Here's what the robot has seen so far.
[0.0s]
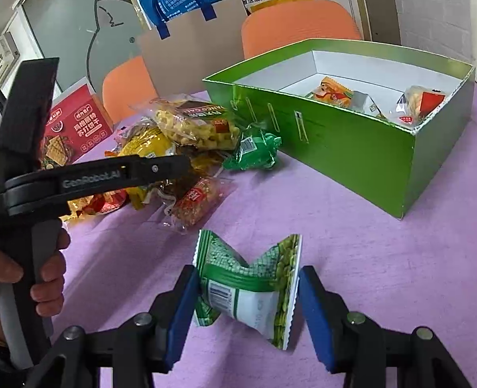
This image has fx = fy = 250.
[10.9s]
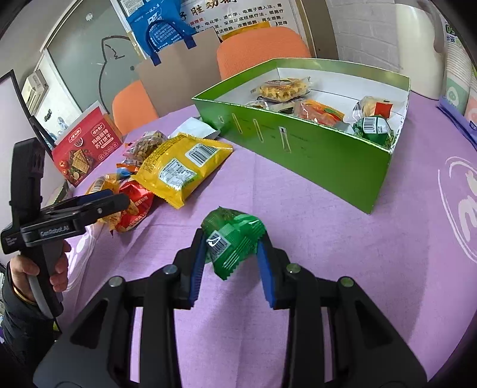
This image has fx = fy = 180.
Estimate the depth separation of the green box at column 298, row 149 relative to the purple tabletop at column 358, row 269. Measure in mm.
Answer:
51
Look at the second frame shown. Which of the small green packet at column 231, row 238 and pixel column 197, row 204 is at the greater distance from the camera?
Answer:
pixel column 197, row 204
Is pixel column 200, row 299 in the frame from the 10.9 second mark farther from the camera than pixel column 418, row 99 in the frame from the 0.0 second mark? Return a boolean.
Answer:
False
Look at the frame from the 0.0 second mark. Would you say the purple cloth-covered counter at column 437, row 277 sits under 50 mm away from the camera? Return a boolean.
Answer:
False
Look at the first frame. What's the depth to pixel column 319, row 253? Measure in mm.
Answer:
145
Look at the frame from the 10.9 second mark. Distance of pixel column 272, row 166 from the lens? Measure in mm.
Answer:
199
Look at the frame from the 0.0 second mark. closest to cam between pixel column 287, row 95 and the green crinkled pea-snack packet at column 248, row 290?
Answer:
green crinkled pea-snack packet at column 248, row 290
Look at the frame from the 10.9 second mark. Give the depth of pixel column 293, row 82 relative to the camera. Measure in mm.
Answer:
266
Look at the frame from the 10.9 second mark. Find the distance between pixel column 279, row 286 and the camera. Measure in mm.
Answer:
67
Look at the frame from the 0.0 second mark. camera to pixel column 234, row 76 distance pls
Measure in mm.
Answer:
317
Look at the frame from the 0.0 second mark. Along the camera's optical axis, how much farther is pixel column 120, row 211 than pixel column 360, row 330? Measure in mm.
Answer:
194
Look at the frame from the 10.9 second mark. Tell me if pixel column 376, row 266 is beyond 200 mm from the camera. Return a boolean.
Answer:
False
